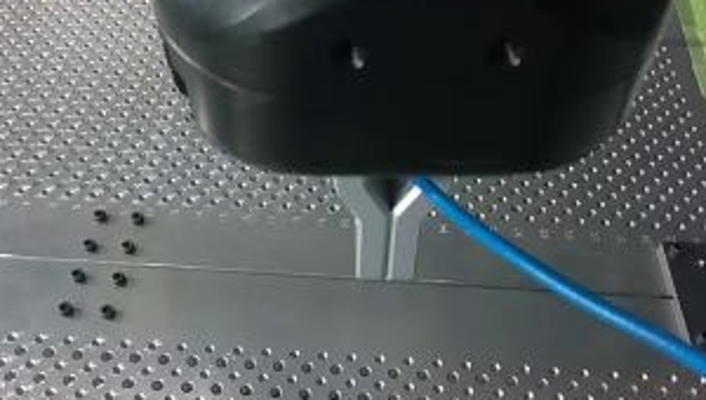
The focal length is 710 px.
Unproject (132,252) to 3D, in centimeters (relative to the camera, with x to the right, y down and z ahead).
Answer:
(-17.1, 4.1, 54.9)

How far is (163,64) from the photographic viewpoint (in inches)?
28.05

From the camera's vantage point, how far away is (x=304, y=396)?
1.549 ft

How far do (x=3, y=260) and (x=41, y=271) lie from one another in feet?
0.110

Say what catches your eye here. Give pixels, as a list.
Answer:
- blue cable (577, 292)

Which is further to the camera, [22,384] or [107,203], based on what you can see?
[107,203]

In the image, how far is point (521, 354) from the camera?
1.646ft

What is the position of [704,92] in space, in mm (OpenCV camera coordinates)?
(336, -102, 705)

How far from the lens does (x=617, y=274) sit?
0.553m

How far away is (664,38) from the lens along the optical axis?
2.507 feet

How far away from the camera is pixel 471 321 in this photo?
1.701 ft

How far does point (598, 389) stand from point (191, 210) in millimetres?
335

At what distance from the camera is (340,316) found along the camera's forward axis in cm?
51.6

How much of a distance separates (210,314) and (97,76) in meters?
0.305

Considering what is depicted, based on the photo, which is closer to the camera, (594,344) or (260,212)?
(594,344)

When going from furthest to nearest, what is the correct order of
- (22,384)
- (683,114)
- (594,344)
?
1. (683,114)
2. (594,344)
3. (22,384)

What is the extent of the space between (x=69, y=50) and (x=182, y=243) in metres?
0.287

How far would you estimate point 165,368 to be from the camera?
482 millimetres
